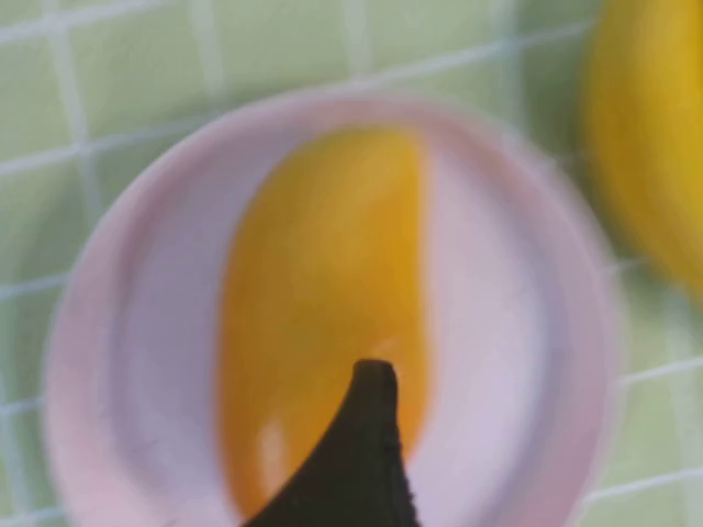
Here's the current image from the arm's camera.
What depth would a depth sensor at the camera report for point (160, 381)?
~232 mm
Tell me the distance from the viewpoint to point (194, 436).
~235 mm
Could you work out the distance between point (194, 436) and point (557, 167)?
~156 mm
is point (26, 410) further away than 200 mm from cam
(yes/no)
Yes
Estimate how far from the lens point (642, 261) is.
~230 mm
